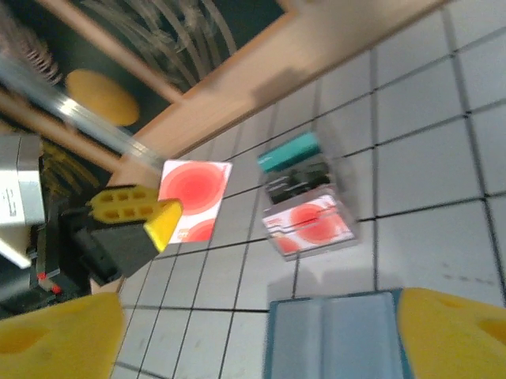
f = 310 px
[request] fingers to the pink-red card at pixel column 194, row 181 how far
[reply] It's 167 mm.
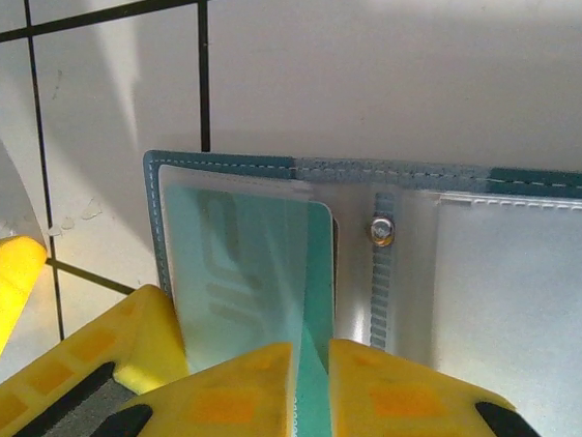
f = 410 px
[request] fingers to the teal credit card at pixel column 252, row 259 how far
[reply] It's 30 mm.
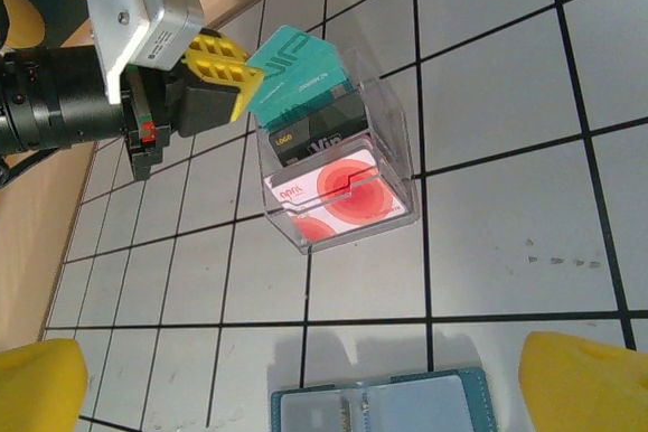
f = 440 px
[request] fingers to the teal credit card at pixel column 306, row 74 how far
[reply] It's 263 mm.
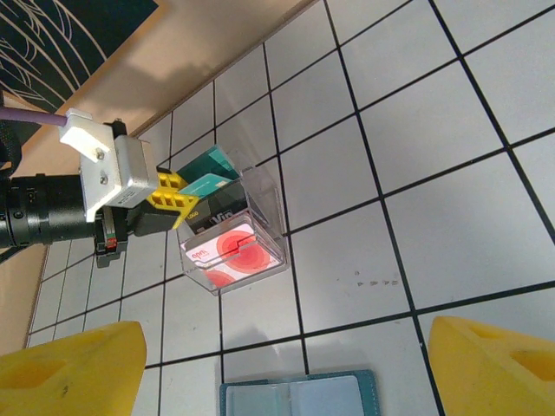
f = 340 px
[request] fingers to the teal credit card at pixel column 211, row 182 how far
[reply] It's 260 mm.
